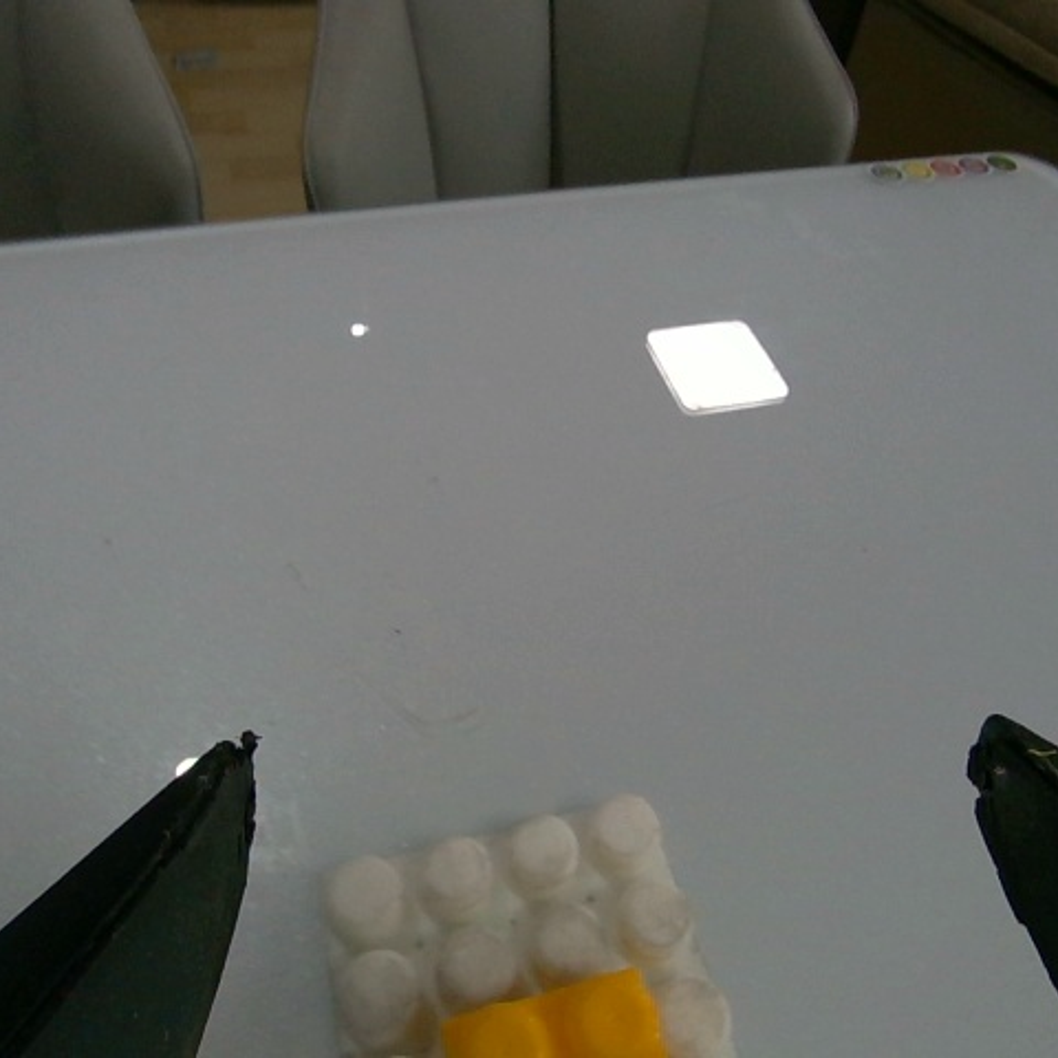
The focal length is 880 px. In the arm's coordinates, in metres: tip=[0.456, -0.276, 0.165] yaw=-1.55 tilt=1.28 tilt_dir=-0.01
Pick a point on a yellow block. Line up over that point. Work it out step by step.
Yellow block: at (554, 1026)
Where the gripper would land: below the image
Error right in the image: about 0.026 m
Error up in the image: about 0.016 m
Image right, in the arm's axes = (cos(yaw), sin(yaw)) = (cos(-1.55), sin(-1.55)) = (0.021, -1.000)
Image up, in the arm's axes = (-sin(yaw), cos(yaw)) = (1.000, 0.021)
Move = error right * image right + error up * image up = 0.026 * (0.021, -1.000) + 0.016 * (1.000, 0.021) = (0.017, -0.026) m
Goal = tip + move = (0.456, -0.276) + (0.017, -0.026) = (0.473, -0.302) m
Distance to move = sqrt(0.017^2 + (-0.026)^2) = 0.031 m
Lined up already (within 0.02 m)? 0.031 >= 0.02, so no
